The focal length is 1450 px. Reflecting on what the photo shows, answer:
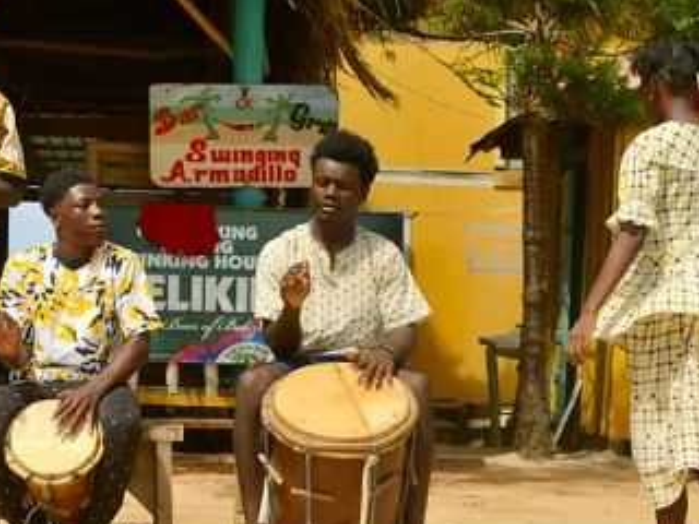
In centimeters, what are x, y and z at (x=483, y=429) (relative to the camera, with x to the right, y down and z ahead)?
(123, 153, 1319)

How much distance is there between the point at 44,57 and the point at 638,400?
923 centimetres

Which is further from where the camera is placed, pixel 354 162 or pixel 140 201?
pixel 140 201

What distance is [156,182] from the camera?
9359 millimetres

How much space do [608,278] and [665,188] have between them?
37 cm

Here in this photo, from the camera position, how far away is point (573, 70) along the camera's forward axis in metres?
8.78

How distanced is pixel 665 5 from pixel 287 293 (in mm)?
5026

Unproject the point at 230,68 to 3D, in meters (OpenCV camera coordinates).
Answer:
(-0.88, -1.44, 11.02)

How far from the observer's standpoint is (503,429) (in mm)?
12432

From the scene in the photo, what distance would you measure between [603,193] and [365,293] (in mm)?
6063

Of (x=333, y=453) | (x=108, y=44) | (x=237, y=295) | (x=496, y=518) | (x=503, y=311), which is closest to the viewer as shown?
(x=333, y=453)

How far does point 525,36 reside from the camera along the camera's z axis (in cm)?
922

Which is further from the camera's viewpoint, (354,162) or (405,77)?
(405,77)

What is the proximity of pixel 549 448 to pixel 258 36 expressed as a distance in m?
3.28

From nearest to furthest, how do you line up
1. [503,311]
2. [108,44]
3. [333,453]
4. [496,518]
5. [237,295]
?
[333,453], [496,518], [237,295], [108,44], [503,311]

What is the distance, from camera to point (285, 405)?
14.4 feet

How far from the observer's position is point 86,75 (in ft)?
42.4

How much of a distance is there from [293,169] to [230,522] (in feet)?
12.7

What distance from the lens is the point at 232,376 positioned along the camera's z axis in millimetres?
8964

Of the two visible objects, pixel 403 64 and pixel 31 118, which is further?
pixel 403 64

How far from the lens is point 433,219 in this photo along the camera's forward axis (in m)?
16.4

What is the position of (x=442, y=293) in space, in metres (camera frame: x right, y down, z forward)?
(1.03, 0.35, 16.00)

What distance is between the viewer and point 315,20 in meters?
9.75
